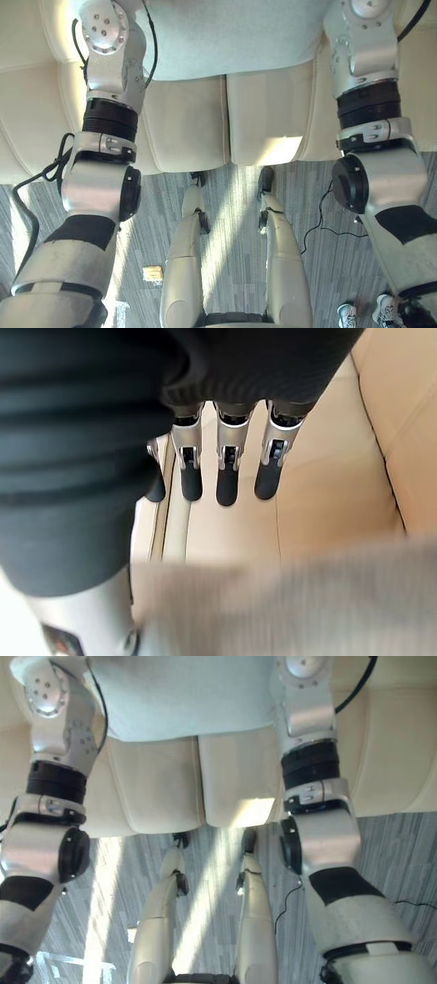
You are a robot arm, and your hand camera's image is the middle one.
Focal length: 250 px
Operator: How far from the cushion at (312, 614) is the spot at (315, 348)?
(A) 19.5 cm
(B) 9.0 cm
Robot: (B) 9.0 cm
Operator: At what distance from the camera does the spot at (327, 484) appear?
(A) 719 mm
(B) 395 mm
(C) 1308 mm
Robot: (B) 395 mm
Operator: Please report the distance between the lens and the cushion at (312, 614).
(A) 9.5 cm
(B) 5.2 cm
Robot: (A) 9.5 cm
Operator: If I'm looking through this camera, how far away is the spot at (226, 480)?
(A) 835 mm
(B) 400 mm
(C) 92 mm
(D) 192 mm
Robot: (D) 192 mm
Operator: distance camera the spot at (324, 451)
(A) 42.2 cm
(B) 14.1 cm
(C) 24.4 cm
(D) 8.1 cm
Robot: (A) 42.2 cm
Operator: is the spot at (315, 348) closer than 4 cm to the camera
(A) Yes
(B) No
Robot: (B) No
